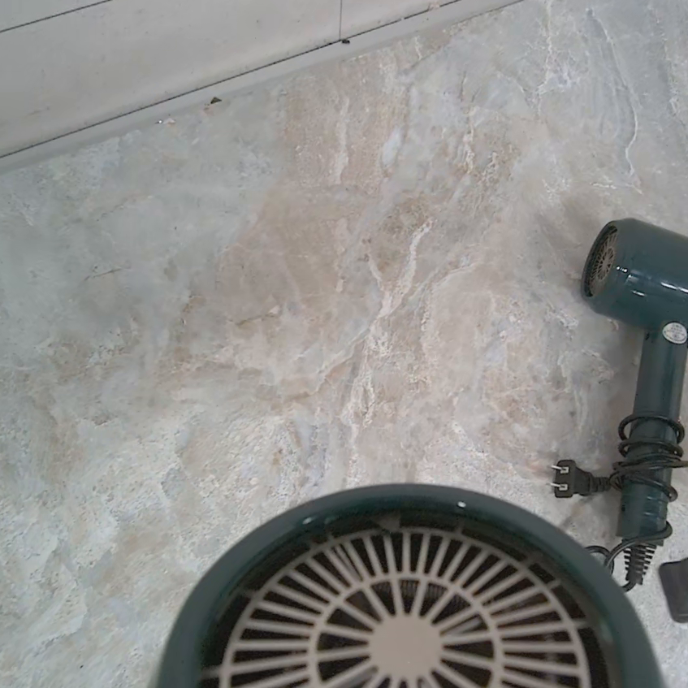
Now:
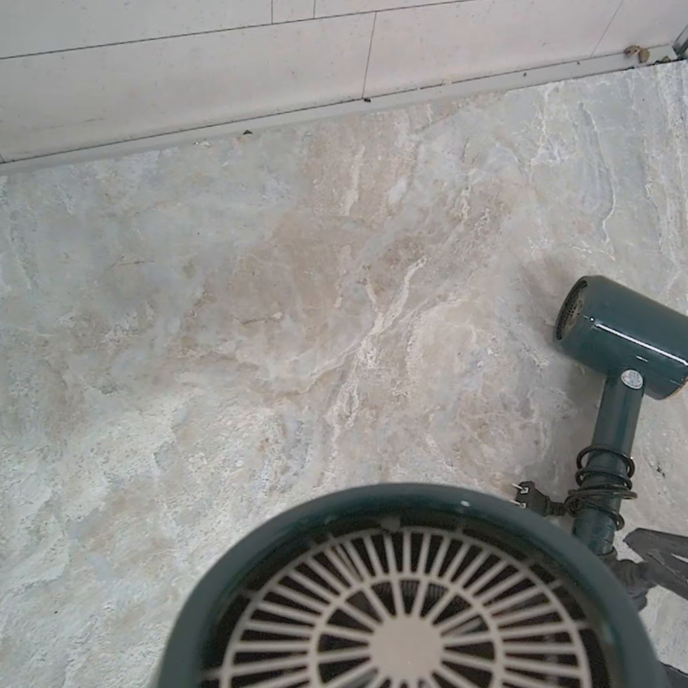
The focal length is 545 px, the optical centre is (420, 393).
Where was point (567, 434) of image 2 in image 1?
[605, 400]
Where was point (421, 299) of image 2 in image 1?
[430, 269]
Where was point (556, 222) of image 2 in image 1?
[572, 158]
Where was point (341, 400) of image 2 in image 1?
[355, 395]
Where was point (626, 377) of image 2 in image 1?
[668, 331]
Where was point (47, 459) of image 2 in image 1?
[47, 505]
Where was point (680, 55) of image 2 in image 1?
out of view
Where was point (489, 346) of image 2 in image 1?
[511, 312]
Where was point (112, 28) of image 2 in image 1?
[39, 0]
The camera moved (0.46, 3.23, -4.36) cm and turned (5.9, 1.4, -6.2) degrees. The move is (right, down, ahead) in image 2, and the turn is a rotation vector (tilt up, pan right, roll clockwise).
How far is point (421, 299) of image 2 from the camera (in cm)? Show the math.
In image 1: (430, 269)
Lens distortion: small, but non-square pixels can throw off triangulation
Depth ≈ 49.1 cm
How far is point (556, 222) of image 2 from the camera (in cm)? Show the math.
In image 1: (572, 158)
Lens distortion: small, but non-square pixels can throw off triangulation
Depth ≈ 55.7 cm
